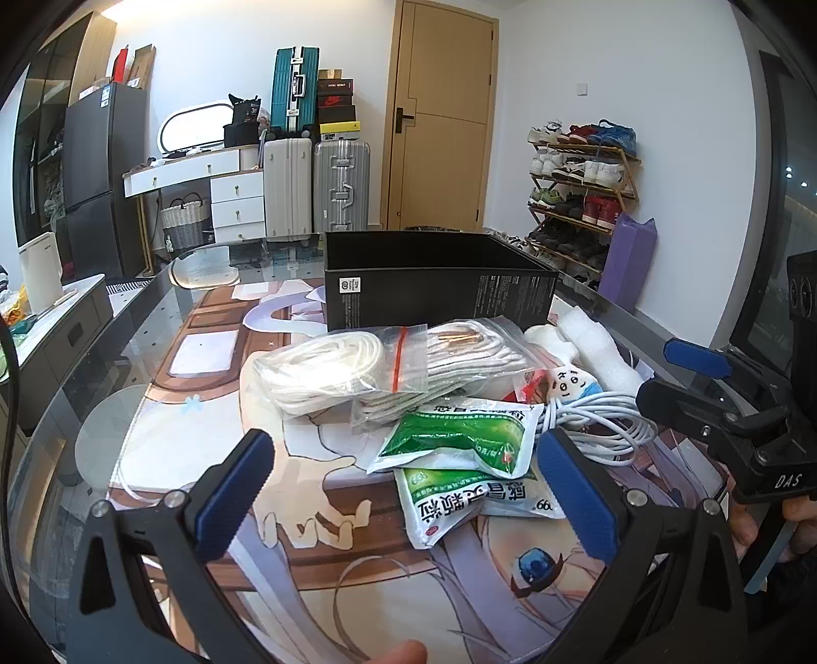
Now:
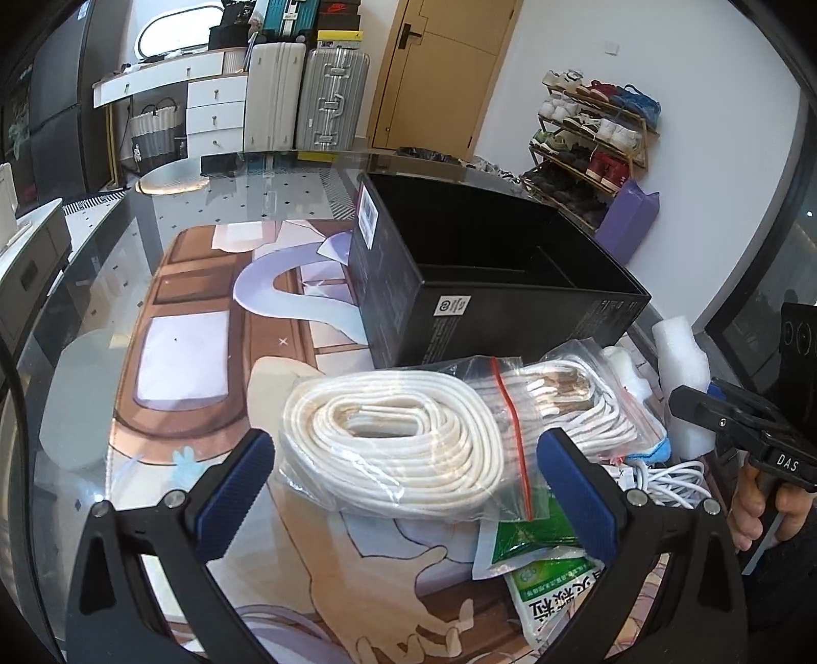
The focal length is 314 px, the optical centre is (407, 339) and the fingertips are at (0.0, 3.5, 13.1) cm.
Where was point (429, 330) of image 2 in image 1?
[341, 306]
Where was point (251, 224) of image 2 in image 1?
[261, 284]
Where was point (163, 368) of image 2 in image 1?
[190, 358]
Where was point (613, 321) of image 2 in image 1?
[521, 299]
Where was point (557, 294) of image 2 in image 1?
[446, 272]
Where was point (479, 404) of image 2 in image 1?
[371, 339]
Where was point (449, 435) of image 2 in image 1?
[346, 352]
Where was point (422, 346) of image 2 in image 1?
[342, 319]
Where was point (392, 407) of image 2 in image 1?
[319, 348]
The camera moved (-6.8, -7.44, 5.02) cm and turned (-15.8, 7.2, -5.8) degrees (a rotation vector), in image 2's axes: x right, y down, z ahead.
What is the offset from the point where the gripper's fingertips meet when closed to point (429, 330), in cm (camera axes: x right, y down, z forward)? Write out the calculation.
Same point in image 1: (341, 306)
Lens distortion: small
Corrected for the turn = (341, 306) rotated by (15.8, -7.2, 5.8) degrees = (300, 201)
Shift in x = 300 − 429 = -129 px
Pixels from centre = 300 − 407 = -107 px
Depth = (focal length × move right − pixels from centre × move ahead) ÷ shift = (314 × (-6.8) − (-107) × 5.02) ÷ (-129) = (-2135.2 − (-537.14)) ÷ (-129) = -1598.06 ÷ (-129) = 12.4 cm
Right of the camera = (x − centre x) × depth ÷ focal length = (429 − 407) × 12.4 ÷ 314 = 0.9 cm
Down from the camera = (y − centre y) × depth ÷ focal length = (330 − 339) × 12.4 ÷ 314 = -0.4 cm
Offset = (right, down, depth) − fingertips = (0.9, -0.4, 12.4) − (0.0, 3.5, 13.1) = (0.9, -3.9, -0.7) cm
Between the fingers? no
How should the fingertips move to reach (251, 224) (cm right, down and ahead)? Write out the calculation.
Same point in image 1: (261, 284)
Lens distortion: too large to triangulate
Depth ≈ 24.3 cm
Right of the camera ≈ -13.9 cm
Down from the camera ≈ -10.2 cm
Offset = (right, down, depth) − fingertips = (-13.9, -10.2, 24.3) − (0.0, 3.5, 13.1) = (-13.9, -13.7, 11.2) cm
Between the fingers? no
